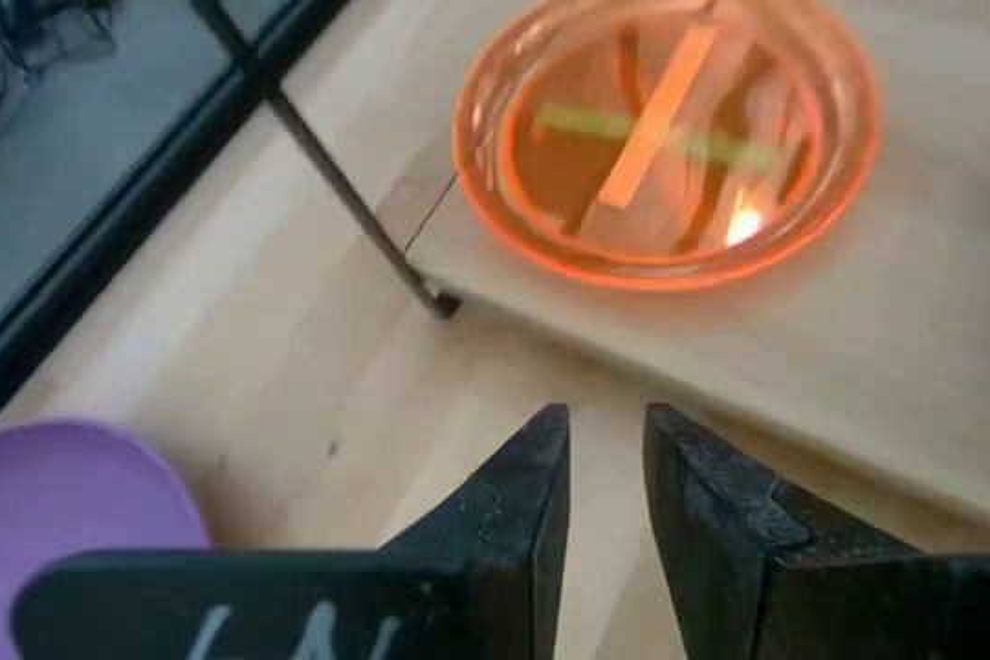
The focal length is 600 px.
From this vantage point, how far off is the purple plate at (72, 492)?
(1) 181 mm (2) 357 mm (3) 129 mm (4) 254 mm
(4) 254 mm
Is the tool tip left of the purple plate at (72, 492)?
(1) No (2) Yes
(1) No
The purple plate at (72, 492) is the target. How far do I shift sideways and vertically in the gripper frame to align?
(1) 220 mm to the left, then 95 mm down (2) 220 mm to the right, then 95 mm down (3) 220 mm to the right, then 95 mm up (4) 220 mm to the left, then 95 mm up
(1) 220 mm to the left, then 95 mm down
